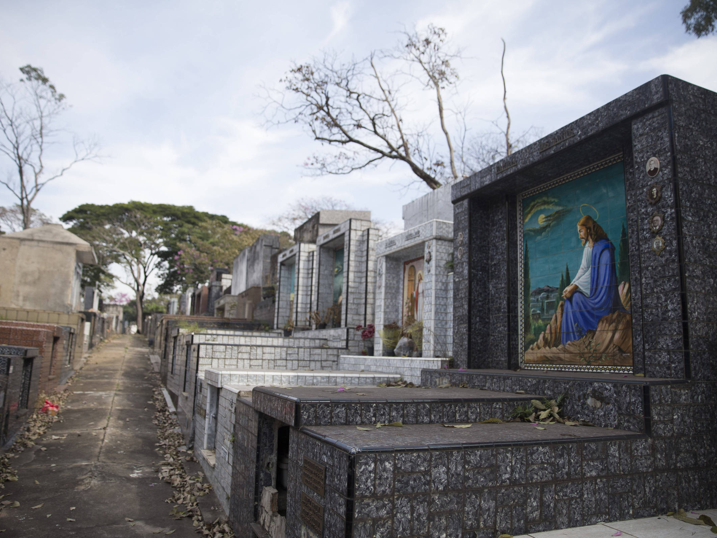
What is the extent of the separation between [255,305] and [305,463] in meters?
15.4

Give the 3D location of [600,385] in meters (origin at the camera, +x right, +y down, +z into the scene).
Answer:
(1.94, 0.93, 3.97)

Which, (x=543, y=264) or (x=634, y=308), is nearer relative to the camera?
(x=634, y=308)

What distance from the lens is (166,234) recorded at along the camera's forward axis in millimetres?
33859

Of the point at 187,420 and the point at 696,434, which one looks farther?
the point at 187,420

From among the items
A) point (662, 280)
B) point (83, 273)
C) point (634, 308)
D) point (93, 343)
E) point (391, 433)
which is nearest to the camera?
point (391, 433)

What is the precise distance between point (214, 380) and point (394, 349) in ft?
12.5

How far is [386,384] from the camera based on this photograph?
670 centimetres

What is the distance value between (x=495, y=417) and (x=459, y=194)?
13.4 feet

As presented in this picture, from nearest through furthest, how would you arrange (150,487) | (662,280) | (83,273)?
(662,280)
(150,487)
(83,273)

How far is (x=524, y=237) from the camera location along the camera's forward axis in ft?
22.5

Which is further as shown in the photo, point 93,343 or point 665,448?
point 93,343

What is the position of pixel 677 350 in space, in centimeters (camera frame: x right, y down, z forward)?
(260, 67, 406)

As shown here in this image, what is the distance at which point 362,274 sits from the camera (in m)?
11.3

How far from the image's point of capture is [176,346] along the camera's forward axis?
1118 cm

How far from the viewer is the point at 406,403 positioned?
12.4 feet

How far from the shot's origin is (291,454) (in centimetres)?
337

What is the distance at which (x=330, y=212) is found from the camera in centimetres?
1417

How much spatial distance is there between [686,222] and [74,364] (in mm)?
15033

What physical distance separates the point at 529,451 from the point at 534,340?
3.68 metres

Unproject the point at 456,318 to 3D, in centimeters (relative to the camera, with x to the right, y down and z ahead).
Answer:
(143, 72, 721)

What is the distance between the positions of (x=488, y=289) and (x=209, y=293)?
2220cm

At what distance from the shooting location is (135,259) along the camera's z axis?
32623 millimetres
